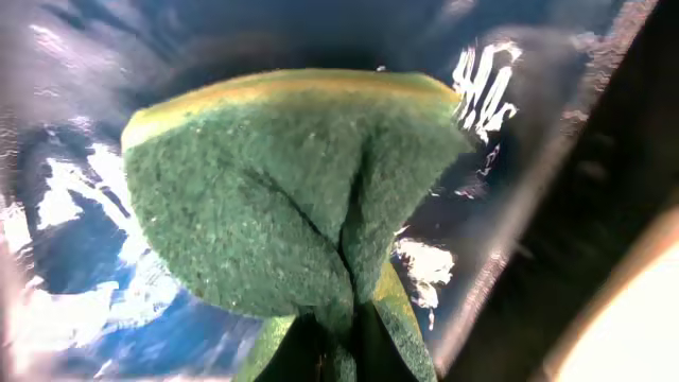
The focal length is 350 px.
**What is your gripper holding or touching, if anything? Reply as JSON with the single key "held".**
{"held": "green and yellow sponge or cloth"}

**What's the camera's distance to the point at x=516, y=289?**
approx. 16.3 centimeters

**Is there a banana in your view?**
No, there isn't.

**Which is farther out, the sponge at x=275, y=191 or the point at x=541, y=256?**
the point at x=541, y=256

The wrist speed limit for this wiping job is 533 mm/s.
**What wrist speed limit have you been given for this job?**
The wrist speed limit is 533 mm/s.

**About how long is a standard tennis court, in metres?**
About 23.8 metres

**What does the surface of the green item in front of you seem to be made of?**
It seems to be made of a soft, fibrous, felt-like material.

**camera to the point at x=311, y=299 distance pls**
approx. 8.5 centimeters

